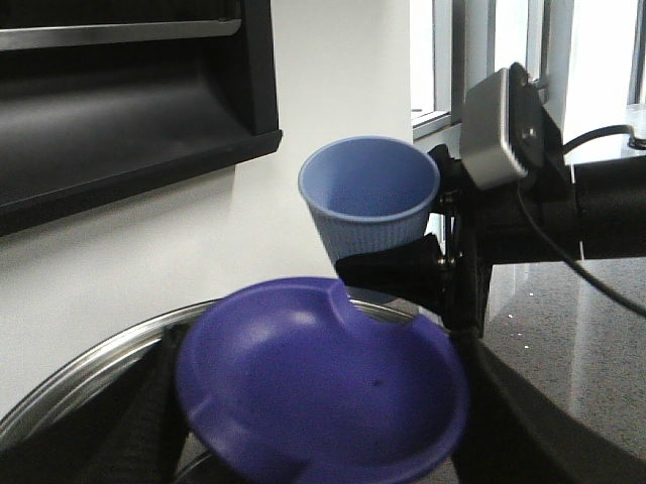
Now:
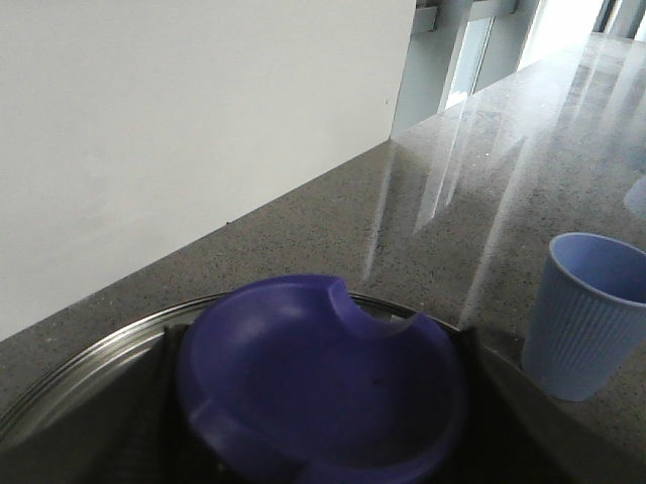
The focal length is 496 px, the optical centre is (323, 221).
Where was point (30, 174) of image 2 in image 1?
hidden
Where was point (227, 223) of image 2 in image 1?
hidden
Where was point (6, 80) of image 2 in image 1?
[136, 307]
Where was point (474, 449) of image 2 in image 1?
on the gripper
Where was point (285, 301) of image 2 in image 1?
moved
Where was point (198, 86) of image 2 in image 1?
[250, 274]
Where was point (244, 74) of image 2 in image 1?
[281, 255]
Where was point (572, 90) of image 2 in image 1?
hidden
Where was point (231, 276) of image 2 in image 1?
hidden
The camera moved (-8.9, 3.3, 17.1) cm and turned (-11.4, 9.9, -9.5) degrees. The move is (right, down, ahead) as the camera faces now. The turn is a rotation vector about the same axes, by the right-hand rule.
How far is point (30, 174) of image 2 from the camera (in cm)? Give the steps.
In image 1: hidden, so can't triangulate
Depth by eye ≈ 32.8 cm
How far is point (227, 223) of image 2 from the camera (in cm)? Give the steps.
In image 1: hidden, so can't triangulate
Depth by eye ≈ 51.4 cm
